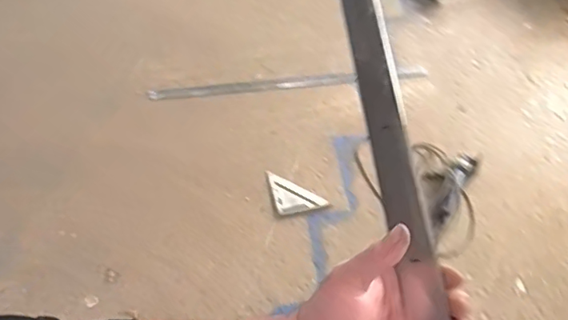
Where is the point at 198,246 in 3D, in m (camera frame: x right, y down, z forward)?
(-0.258, 0.261, 1.613)

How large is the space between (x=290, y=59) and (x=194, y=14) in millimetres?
422

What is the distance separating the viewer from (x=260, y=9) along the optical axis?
2.184m

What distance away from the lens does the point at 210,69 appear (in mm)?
2083

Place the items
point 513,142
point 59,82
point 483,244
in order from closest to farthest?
point 483,244 → point 513,142 → point 59,82

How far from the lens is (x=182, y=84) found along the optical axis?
1.913 metres

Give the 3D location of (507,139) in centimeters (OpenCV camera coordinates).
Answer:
(75.9, -6.9, 180.7)

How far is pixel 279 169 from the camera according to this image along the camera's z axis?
1748 mm

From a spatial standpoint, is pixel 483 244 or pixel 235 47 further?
pixel 235 47

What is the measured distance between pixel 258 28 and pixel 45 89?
85.6 centimetres

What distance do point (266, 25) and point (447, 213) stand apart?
3.484 feet

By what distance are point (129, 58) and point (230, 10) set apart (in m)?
0.450

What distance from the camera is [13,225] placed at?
1636 mm

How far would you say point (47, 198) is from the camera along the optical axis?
1677 mm

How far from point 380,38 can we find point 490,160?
1.361 meters

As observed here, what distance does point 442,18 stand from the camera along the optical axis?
2064mm

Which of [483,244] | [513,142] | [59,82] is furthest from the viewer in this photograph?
[59,82]

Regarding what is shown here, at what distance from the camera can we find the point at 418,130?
179.4 cm

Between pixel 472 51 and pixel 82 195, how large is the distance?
147.6cm

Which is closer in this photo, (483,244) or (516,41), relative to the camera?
(483,244)

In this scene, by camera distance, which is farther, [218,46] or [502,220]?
[218,46]

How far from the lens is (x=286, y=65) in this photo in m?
2.028

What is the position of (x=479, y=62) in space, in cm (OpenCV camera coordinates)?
(72.5, -36.3, 197.3)
